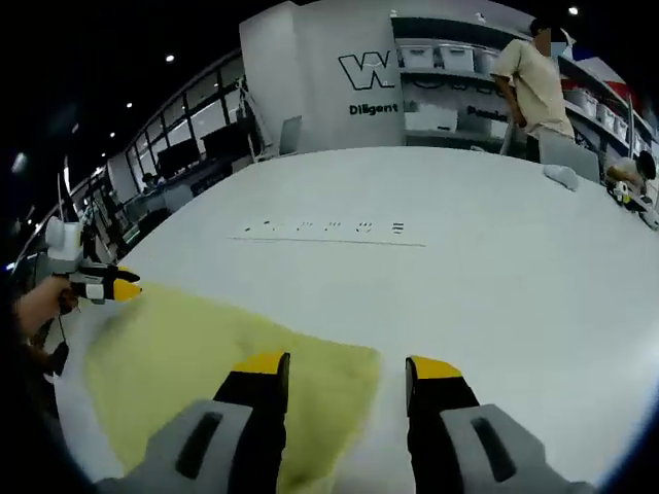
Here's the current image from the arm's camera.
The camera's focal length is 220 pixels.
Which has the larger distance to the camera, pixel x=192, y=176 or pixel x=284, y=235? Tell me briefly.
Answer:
Farther: pixel x=192, y=176
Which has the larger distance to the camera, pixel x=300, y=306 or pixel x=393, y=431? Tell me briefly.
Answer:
Farther: pixel x=300, y=306
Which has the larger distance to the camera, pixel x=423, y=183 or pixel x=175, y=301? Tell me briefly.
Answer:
Farther: pixel x=423, y=183
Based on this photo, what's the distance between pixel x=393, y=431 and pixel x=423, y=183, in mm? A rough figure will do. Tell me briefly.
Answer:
394 mm or so.
